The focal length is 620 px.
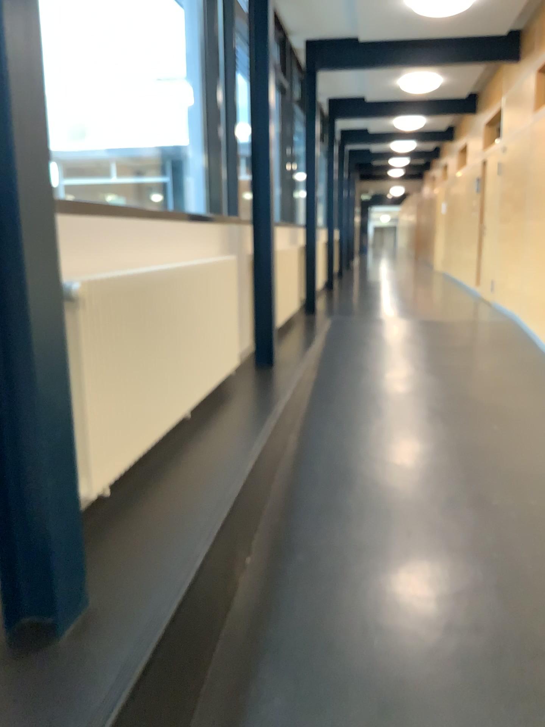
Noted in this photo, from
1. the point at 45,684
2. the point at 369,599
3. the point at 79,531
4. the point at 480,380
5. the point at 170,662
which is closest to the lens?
the point at 45,684

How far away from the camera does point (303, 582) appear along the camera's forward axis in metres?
2.47

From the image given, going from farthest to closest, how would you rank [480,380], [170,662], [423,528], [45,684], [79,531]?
[480,380], [423,528], [79,531], [170,662], [45,684]

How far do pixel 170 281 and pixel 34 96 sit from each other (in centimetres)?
150

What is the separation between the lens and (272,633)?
2.20 m

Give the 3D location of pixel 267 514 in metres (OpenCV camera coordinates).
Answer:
(-0.02, 0.77, 3.01)

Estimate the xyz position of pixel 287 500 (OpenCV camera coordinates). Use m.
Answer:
(0.08, 0.73, 3.13)

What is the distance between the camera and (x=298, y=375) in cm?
446

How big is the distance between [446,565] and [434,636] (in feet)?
1.44

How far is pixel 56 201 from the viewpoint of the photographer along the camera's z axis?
1536 millimetres

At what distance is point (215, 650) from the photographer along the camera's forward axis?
82.3 inches

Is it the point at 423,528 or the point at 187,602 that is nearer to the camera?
the point at 187,602

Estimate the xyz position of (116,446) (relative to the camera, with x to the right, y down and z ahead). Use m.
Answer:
(-0.57, 0.33, 2.28)

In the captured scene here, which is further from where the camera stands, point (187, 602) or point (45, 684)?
point (187, 602)

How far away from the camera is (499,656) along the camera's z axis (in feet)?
6.80

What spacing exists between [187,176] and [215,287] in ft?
3.05

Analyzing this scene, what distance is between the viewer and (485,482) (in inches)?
128

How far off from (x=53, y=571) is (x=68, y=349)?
62 centimetres

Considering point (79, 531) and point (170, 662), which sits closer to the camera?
point (170, 662)

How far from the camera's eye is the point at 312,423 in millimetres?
4121

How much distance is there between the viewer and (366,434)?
12.8 feet

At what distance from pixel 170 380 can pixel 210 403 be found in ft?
2.43

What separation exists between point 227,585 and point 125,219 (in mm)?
1559
